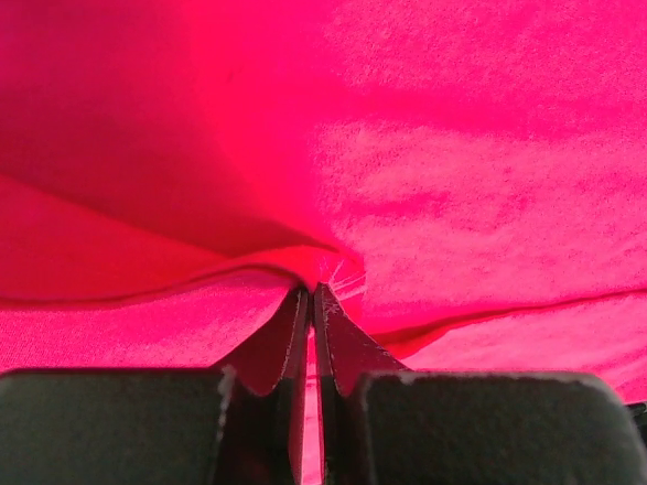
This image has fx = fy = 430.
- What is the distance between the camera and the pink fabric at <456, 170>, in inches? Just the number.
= 6.9
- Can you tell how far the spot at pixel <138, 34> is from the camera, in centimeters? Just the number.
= 11.2
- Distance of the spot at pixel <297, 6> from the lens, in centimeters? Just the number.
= 12.1
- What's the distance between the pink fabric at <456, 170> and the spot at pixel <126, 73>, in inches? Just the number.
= 4.9
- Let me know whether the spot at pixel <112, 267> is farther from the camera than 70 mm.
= Yes
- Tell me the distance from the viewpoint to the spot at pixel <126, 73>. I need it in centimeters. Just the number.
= 11.6
